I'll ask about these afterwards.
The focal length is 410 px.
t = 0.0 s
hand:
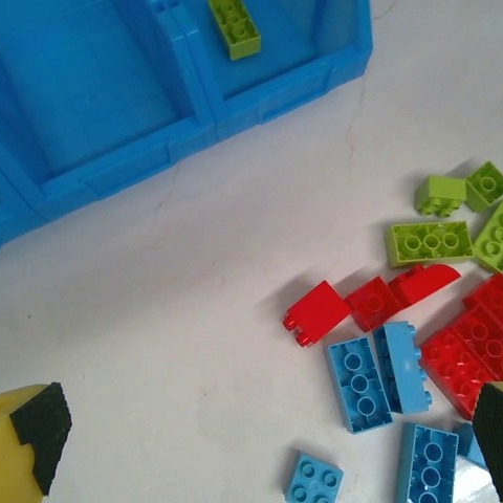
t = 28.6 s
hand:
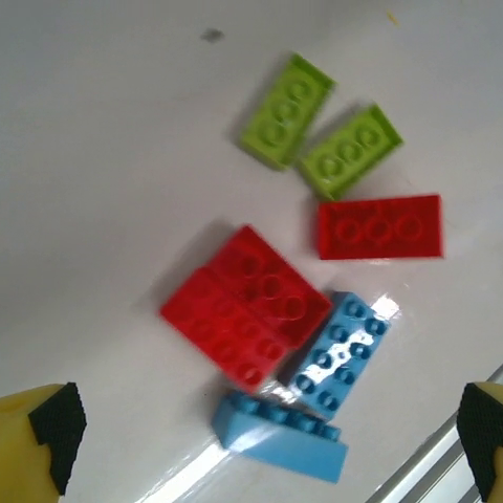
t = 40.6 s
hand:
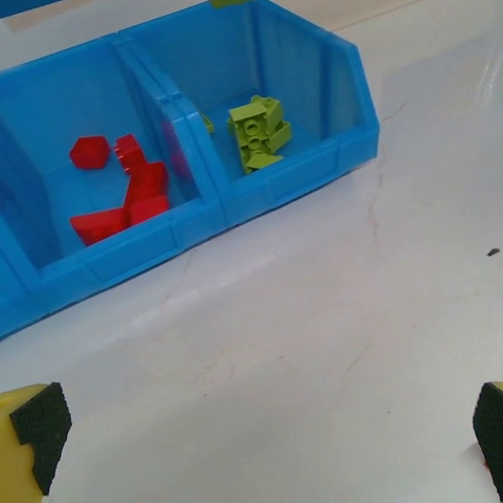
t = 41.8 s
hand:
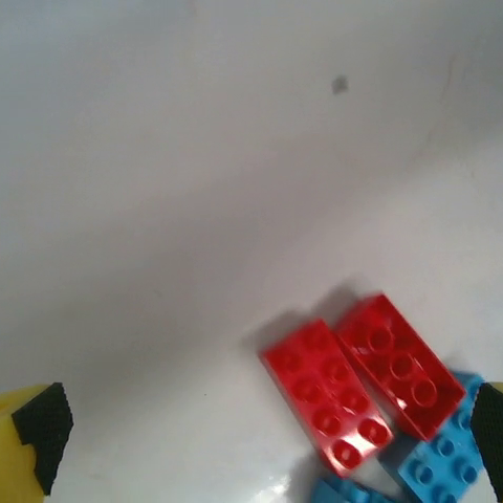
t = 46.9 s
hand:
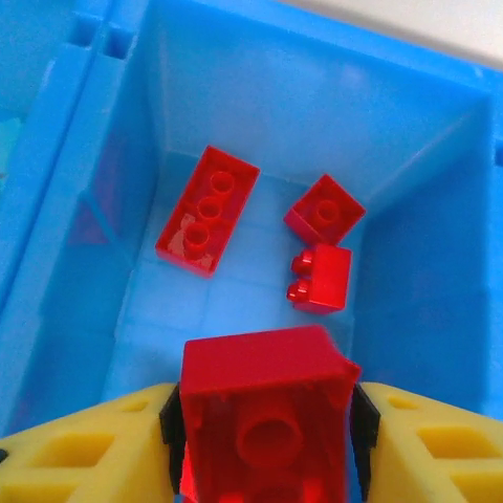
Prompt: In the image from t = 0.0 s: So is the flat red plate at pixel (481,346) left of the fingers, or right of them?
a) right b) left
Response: a

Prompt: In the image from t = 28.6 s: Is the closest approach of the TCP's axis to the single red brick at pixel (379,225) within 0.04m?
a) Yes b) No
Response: b

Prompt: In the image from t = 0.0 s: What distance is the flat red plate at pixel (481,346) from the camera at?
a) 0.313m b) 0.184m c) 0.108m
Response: a

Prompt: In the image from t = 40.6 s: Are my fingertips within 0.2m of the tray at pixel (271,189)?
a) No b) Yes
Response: a

